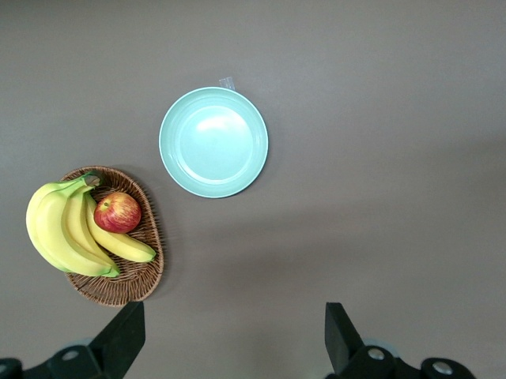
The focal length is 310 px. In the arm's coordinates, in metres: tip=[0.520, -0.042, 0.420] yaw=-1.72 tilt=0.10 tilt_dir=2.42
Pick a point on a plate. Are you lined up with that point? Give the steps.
Plate: pixel (213, 130)
Going straight down, the gripper lands at: (262, 186)
Gap right in the picture ≈ -0.088 m
Gap up in the picture ≈ 0.106 m
Picture right, in the arm's axes = (cos(yaw), sin(yaw)) = (cos(-1.72), sin(-1.72)) = (-0.149, -0.989)
Picture up, in the arm's axes = (-sin(yaw), cos(yaw)) = (0.989, -0.149)
Move = gap right × picture right + gap up × picture up = -0.088 × (-0.149, -0.989) + 0.106 × (0.989, -0.149) = (0.118, 0.071) m
Target = tip + move = (0.520, -0.042) + (0.118, 0.071) = (0.638, 0.029) m
Length of the move = √(0.118² + 0.071²) = 0.138 m
Lined up (within 0.02 m)? 0.138 ≥ 0.02, so no
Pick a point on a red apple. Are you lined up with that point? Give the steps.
Red apple: pixel (116, 215)
Going straight down, the gripper lands at: (262, 186)
Gap right in the picture ≈ -0.250 m
Gap up in the picture ≈ -0.036 m
Picture right, in the arm's axes = (cos(yaw), sin(yaw)) = (cos(-1.72), sin(-1.72)) = (-0.149, -0.989)
Picture up, in the arm's axes = (-sin(yaw), cos(yaw)) = (0.989, -0.149)
Move = gap right × picture right + gap up × picture up = -0.250 × (-0.149, -0.989) + (-0.036) × (0.989, -0.149) = (0.002, 0.253) m
Target = tip + move = (0.520, -0.042) + (0.002, 0.253) = (0.522, 0.211) m
Length of the move = √(0.002² + 0.253²) = 0.253 m
Lined up (within 0.02 m)? 0.253 ≥ 0.02, so no
